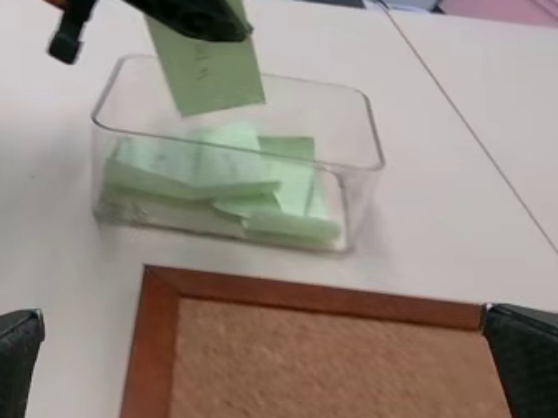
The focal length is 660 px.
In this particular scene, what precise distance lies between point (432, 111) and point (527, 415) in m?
0.46

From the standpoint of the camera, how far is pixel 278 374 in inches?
10.02

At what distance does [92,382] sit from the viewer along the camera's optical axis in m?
0.24

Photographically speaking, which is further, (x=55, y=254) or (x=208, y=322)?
(x=55, y=254)

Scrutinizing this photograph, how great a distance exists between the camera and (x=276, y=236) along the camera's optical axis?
34.1 centimetres

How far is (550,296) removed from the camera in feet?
1.15

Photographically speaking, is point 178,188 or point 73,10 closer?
point 73,10

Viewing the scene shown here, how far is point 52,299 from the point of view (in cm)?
27.5

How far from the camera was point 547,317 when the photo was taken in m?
0.09

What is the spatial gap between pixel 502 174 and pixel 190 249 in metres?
0.24

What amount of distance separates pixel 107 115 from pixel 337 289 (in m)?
0.15

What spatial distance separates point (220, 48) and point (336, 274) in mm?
124

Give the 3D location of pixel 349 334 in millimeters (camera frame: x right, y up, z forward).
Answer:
(30, -54, 282)

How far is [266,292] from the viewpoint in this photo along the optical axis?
29.9 centimetres

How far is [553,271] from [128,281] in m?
0.23

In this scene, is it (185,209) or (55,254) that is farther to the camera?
(185,209)

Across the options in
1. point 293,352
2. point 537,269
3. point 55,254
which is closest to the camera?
point 293,352

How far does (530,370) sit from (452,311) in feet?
0.74

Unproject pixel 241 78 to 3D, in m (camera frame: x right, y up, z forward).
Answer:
(-0.019, 0.065, 0.337)

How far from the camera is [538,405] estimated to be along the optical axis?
3.51 inches

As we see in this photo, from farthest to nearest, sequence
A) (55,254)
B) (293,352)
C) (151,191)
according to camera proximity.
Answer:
(151,191) → (55,254) → (293,352)

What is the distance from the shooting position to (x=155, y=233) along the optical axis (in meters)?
0.33

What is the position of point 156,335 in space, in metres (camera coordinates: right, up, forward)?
(-0.050, -0.052, 0.261)
